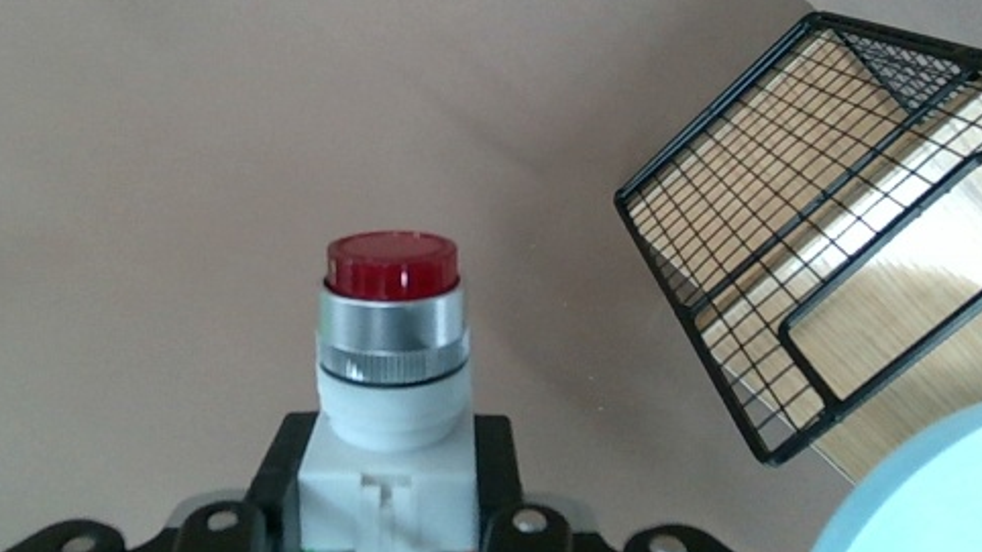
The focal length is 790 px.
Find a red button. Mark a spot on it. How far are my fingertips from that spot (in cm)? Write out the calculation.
Where the fingertips would meet: pixel (394, 488), depth ≈ 16.4 cm
Red button: pixel (386, 267), depth ≈ 13.4 cm
Ahead = object depth - fingertip depth = 13.4 - 16.4 = -3.0 cm
Right of the fingertips ≈ 0.0 cm
Down from the fingertips ≈ -4.9 cm
Total distance = sqrt(ahead^2 + right^2 + down^2) = sqrt((-3.0)^2 + 0.0^2 + (-4.9)^2) = 5.7 cm
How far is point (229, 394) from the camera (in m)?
0.534
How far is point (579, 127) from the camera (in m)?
0.469
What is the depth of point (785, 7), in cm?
44.4
